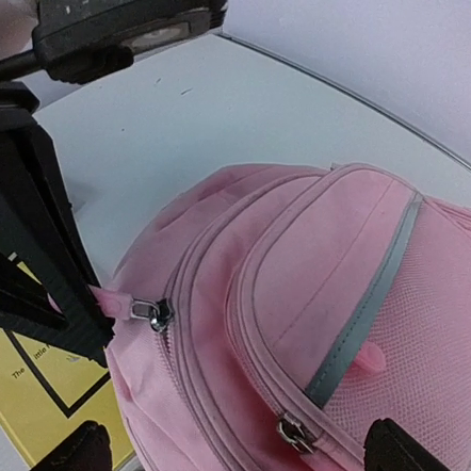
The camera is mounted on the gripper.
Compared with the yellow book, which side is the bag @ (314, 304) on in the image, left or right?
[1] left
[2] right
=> [2]
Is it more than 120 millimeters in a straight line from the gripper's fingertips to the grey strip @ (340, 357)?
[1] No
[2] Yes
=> [1]
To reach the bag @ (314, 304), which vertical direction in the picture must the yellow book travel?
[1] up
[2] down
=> [1]
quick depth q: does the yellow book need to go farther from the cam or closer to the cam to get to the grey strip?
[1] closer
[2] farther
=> [1]
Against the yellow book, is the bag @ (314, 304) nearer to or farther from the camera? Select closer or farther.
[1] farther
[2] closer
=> [2]
